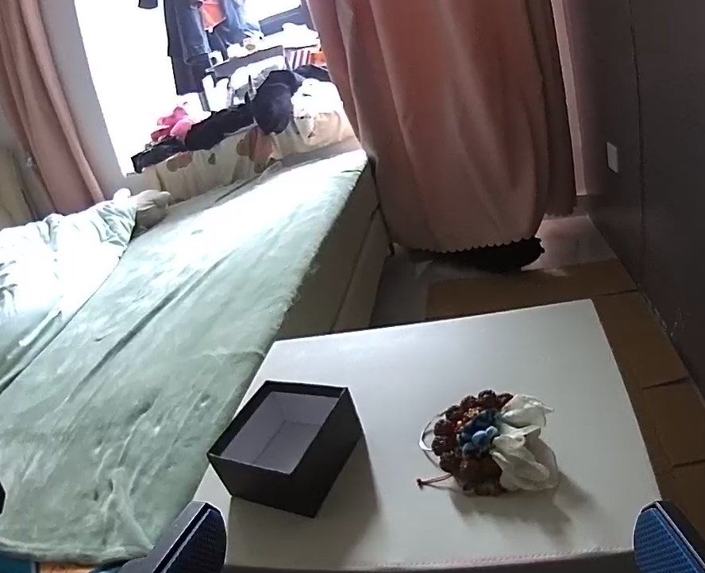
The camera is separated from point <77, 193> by 2.11 m.
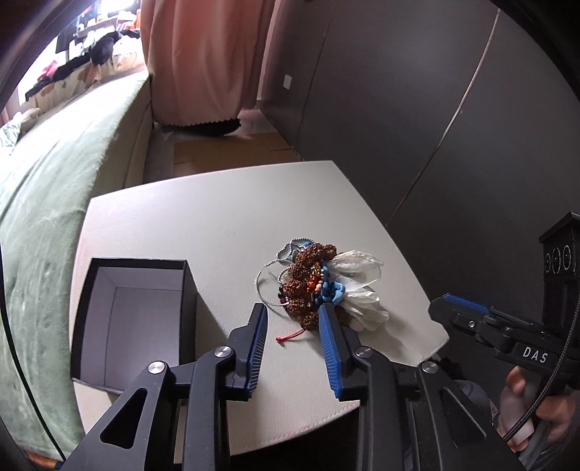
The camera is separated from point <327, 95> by 0.78 m.
